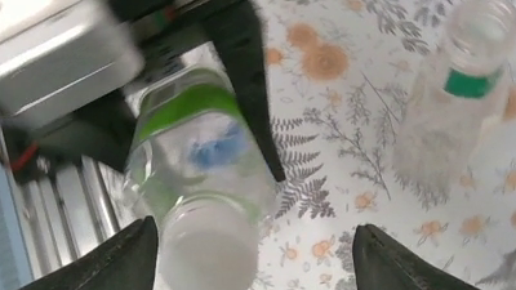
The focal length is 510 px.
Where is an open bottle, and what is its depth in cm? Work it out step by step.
Position in the image: (453, 99)
Edges: (416, 79), (499, 117)
Size in the image = sqrt((499 - 416)^2 + (117 - 79)^2) = 91 px
True size ≈ 6.2 cm
Distance from the camera = focal length * true size / size in the image = 510 * 6.2 / 91 = 34.7 cm
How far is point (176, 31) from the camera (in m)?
0.192
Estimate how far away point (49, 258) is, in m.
0.489
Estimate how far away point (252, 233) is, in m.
0.174
